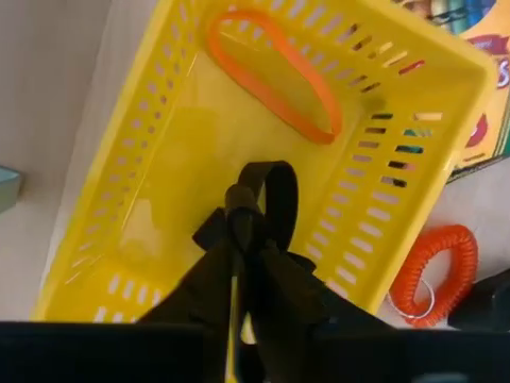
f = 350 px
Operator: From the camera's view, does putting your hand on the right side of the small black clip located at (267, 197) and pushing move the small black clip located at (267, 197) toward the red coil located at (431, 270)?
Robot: no
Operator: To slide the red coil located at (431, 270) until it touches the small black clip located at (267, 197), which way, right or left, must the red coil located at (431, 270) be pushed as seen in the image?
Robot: left
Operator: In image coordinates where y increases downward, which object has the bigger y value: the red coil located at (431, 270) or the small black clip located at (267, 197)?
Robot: the red coil
